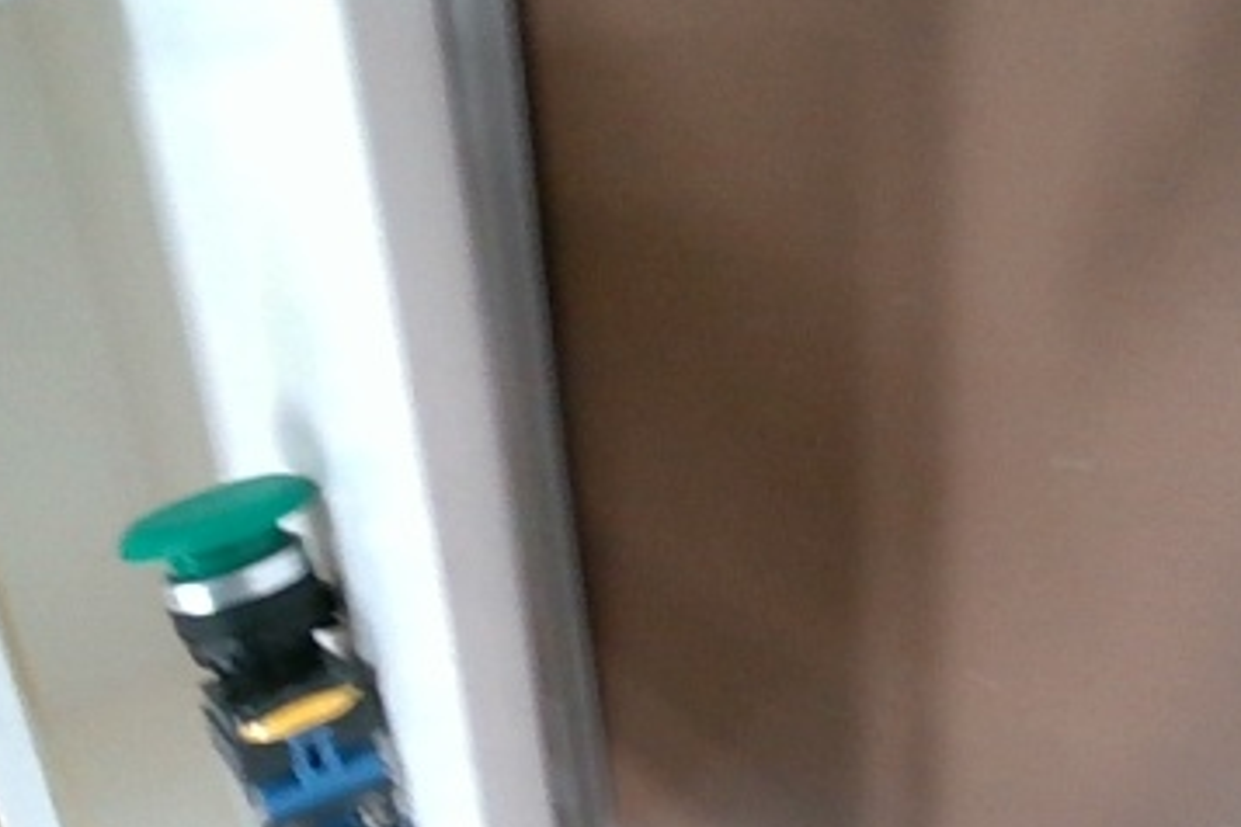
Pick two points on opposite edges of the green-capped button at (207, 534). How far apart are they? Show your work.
True size ≈ 4.0 cm
Opposite edges: (135, 562), (310, 495)
Size in pixels = √((310 - 135)² + (562 - 495)²) = 187 px
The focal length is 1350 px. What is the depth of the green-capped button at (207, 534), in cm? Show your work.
Depth = focal length × true size / size in pixels = 1350 × 4.0 / 187 = 28.9 cm
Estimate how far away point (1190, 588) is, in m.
0.19
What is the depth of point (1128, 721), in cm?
20.5
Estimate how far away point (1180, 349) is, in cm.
17.8
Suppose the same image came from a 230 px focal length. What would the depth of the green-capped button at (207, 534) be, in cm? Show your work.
Depth = focal length × true size / size in pixels = 230 × 4.0 / 187 = 4.9 cm
